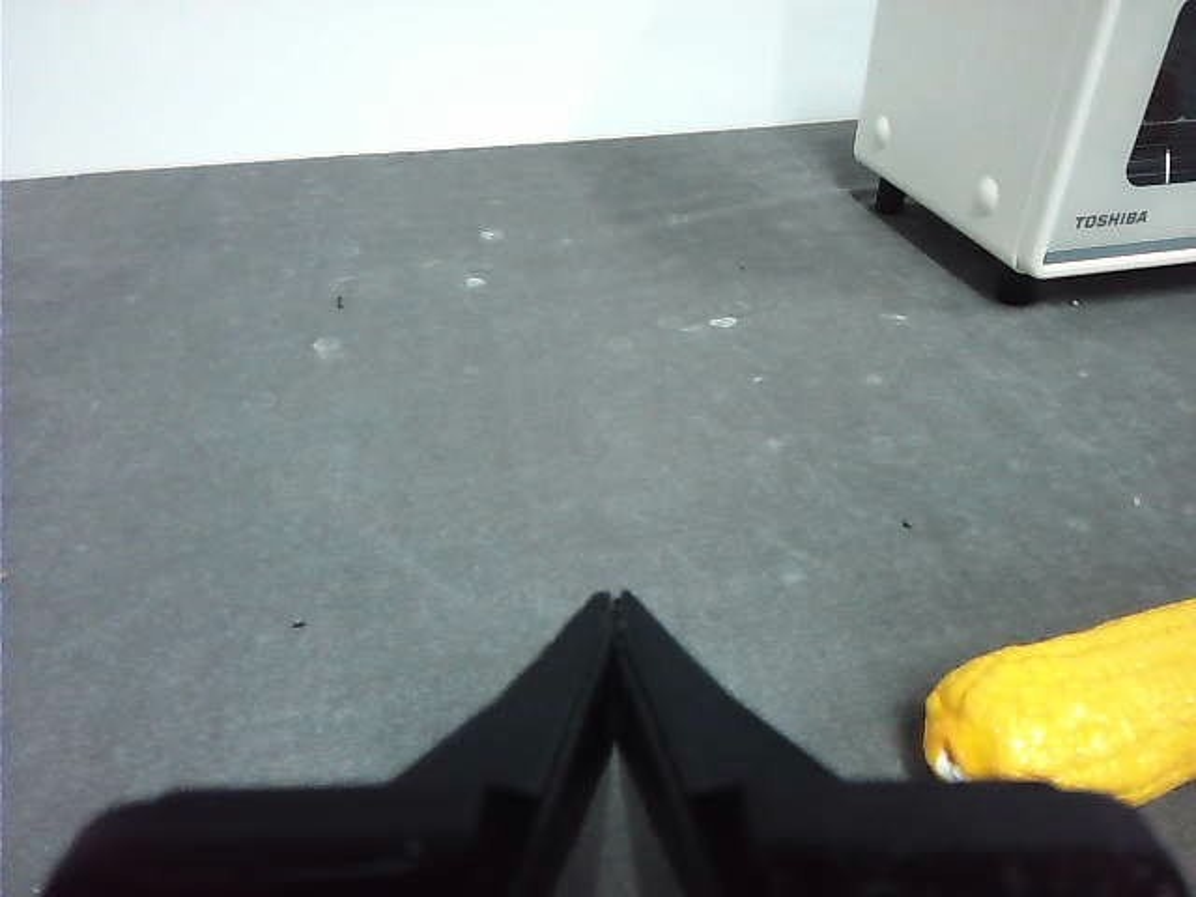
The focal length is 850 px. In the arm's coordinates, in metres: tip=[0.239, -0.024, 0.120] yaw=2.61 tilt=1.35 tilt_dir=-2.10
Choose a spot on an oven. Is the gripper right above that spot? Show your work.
Oven: pixel (1047, 131)
Spot straight below the gripper: below the picture
Error right in the picture ≈ 0.205 m
Error up in the picture ≈ 0.332 m
Picture right, in the arm's axes = (cos(yaw), sin(yaw)) = (cos(2.61), sin(2.61)) = (-0.862, 0.507)
Picture up, in the arm's axes = (-sin(yaw), cos(yaw)) = (-0.507, -0.862)
Move = error right × picture right + error up × picture up = 0.205 × (-0.862, 0.507) + 0.332 × (-0.507, -0.862) = (-0.345, -0.182) m
Target = tip + move = (0.239, -0.024) + (-0.345, -0.182) = (-0.106, -0.206) m
Length of the move = √((-0.345)² + (-0.182)²) = 0.390 m
Lined up (within 0.02 m)? 0.390 ≥ 0.02, so no
